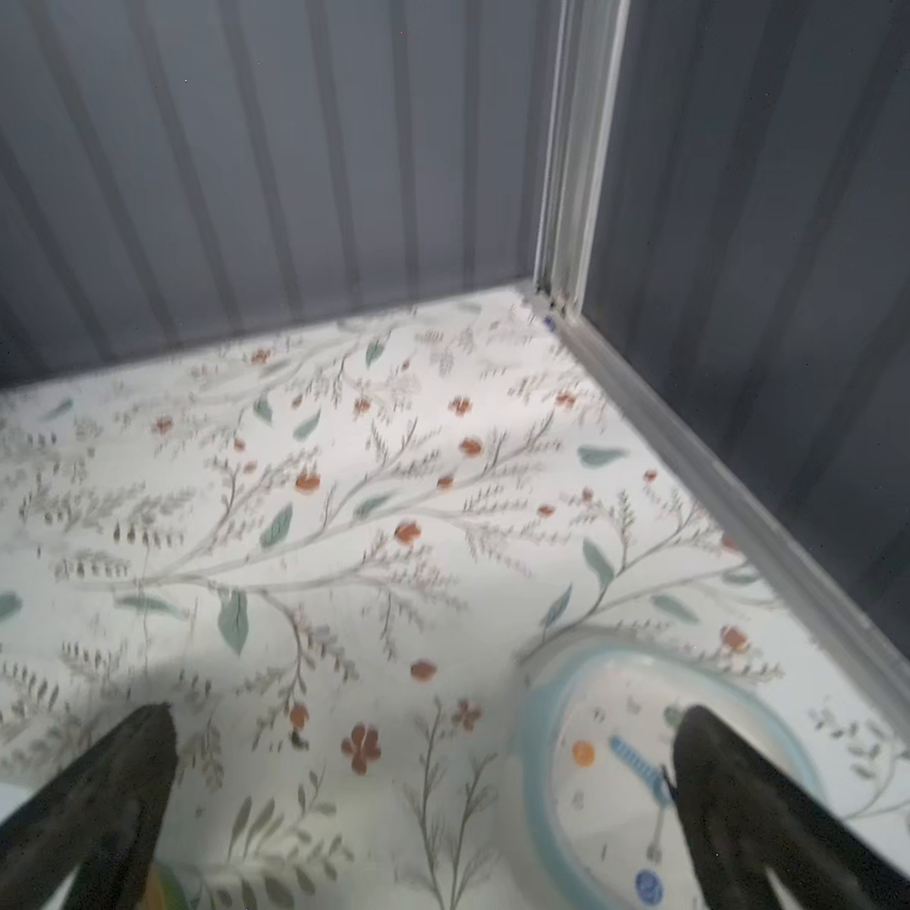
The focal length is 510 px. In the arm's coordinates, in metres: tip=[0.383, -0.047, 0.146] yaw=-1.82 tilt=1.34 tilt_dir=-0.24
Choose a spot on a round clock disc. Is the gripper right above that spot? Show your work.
Round clock disc: at (604, 757)
Going straight down, the gripper lands at: (435, 901)
Gap right in the image: about 0.061 m
Gap up in the image: about 0.030 m
Image right, in the arm's axes = (cos(yaw), sin(yaw)) = (cos(-1.82), sin(-1.82)) = (-0.247, -0.969)
Image up, in the arm's axes = (-sin(yaw), cos(yaw)) = (0.969, -0.247)
Move = gap right * image right + gap up * image up = 0.061 * (-0.247, -0.969) + 0.030 * (0.969, -0.247) = (0.014, -0.067) m
New position = tip + move = (0.383, -0.047) + (0.014, -0.067) = (0.397, -0.114) m
Distance to move = sqrt(0.014^2 + (-0.067)^2) = 0.068 m
Lined up (within 0.02 m)? 0.068 >= 0.02, so no
